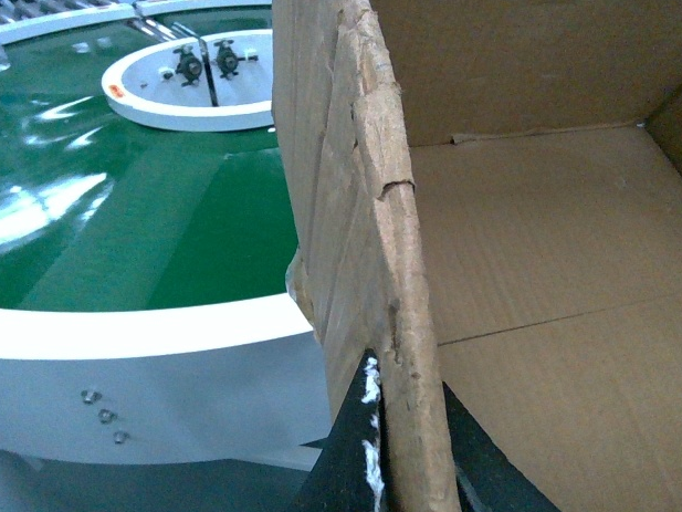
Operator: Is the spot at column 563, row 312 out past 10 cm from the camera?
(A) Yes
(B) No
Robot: (A) Yes
